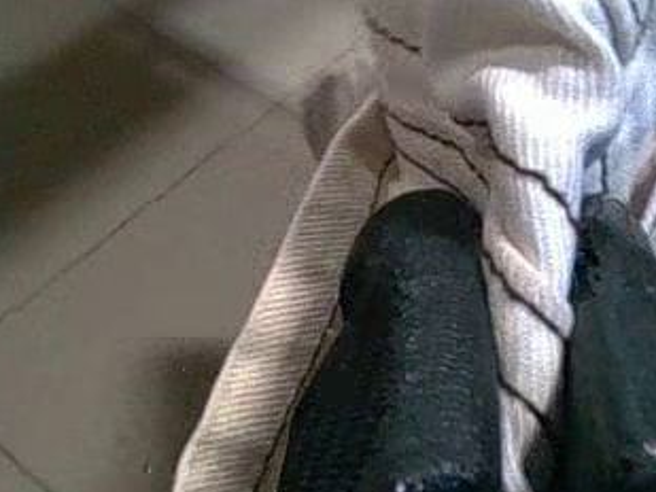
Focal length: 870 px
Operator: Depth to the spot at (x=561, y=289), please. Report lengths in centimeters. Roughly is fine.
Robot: 7 centimeters.
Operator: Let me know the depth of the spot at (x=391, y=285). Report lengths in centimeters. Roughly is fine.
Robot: 7 centimeters.
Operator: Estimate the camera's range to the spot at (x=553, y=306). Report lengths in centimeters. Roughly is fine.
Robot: 7 centimeters.
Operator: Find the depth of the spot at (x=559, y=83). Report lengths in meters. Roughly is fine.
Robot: 0.07 meters.
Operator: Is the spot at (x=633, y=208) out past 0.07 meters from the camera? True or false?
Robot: True.
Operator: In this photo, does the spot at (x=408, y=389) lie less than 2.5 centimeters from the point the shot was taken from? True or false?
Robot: False.
